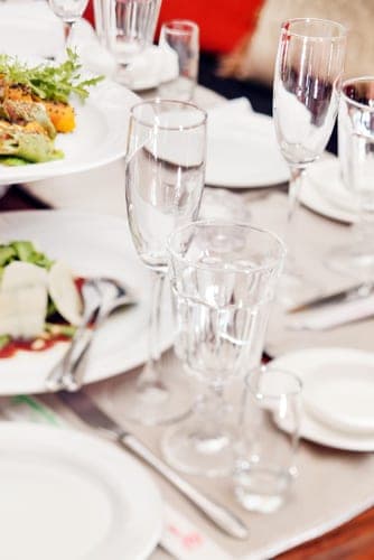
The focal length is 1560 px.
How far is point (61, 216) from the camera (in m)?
1.241
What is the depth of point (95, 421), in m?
1.007
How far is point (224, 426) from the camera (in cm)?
102.1
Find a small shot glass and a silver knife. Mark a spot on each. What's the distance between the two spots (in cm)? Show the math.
Small shot glass: pixel (268, 439), depth ≈ 97.5 cm
Silver knife: pixel (153, 460), depth ≈ 97.1 cm
Difference across the image ≈ 7.2 cm
Depth difference = 97.5 - 97.1 = 0.4 cm
Total distance = sqrt(difference across the image^2 + depth difference^2) = sqrt(7.2^2 + 0.4^2) = 7.2 cm
